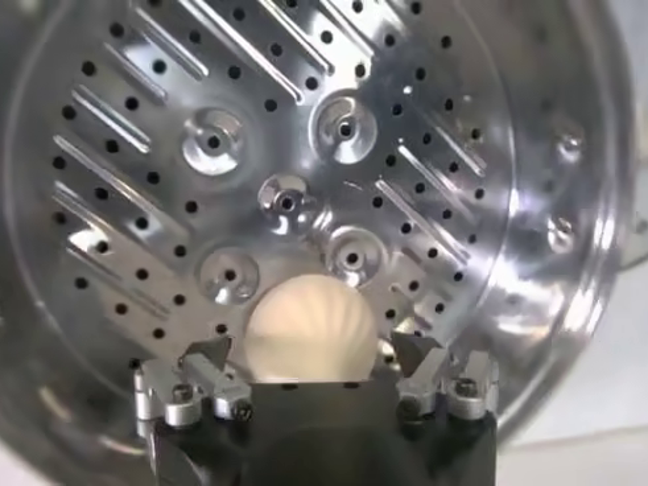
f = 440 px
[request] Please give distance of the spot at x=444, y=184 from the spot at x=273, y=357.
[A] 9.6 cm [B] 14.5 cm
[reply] B
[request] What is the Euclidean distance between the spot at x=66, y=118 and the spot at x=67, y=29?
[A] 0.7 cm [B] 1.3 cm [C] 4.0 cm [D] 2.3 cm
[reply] C
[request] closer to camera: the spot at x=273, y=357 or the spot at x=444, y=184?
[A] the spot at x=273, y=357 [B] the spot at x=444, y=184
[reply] A
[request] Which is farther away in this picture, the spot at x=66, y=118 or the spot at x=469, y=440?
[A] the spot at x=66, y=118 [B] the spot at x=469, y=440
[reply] A
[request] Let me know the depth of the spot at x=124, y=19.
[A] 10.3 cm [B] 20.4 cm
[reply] B
